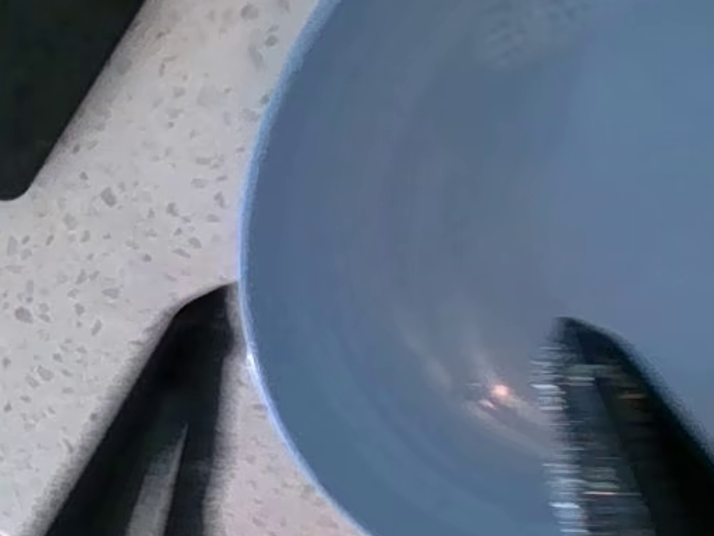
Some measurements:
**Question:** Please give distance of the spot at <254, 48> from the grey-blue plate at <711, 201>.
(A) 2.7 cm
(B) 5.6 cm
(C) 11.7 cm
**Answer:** C

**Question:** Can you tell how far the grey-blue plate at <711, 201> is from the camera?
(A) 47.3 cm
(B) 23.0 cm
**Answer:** B

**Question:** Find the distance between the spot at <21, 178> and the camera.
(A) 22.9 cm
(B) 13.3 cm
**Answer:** A

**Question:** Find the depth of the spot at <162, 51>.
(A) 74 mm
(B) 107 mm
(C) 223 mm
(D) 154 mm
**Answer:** C

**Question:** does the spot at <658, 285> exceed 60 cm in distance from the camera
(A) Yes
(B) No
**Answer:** B

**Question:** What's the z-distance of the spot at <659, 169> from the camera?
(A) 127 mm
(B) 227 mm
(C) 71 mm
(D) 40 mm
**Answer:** B

